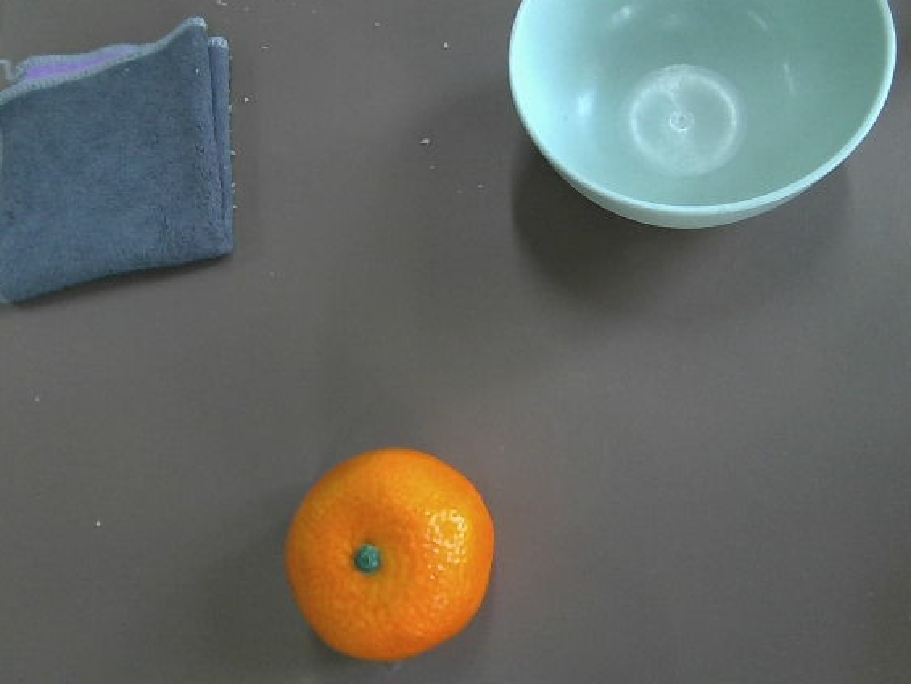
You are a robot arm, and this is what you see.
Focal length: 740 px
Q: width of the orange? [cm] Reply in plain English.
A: Approximately 7.0 cm.
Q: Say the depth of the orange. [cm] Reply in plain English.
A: 24.1 cm or so.
